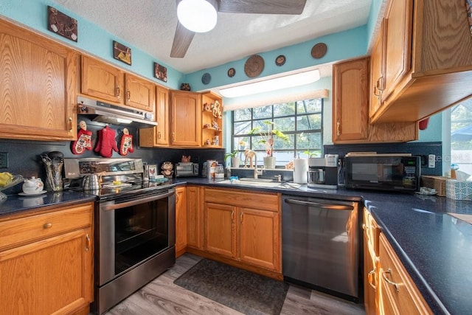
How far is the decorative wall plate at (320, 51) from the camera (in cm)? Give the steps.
Edges: (310, 51), (327, 51)
Physical size ≈ 17.6 cm
Size in the image = 327 − 310 = 17 px
Focal length ≈ 190 px
Depth = focal length × physical size / size in the image = 190 × 17.6 / 17 = 196.7 cm
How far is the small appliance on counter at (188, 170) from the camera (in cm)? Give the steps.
Edges: (174, 169), (198, 169)
Physical size ≈ 35.8 cm
Size in the image = 198 − 174 = 24 px
Depth = focal length × physical size / size in the image = 190 × 35.8 / 24 = 283.4 cm
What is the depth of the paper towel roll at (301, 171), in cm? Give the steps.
Edges: (300, 158), (300, 184)
Physical size ≈ 29.1 cm
Size in the image = 184 − 158 = 26 px
Depth = focal length × physical size / size in the image = 190 × 29.1 / 26 = 212.7 cm
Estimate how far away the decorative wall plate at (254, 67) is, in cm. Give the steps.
Edges: (253, 54), (253, 78)
Physical size ≈ 28.8 cm
Size in the image = 78 − 54 = 24 px
Depth = focal length × physical size / size in the image = 190 × 28.8 / 24 = 228.0 cm
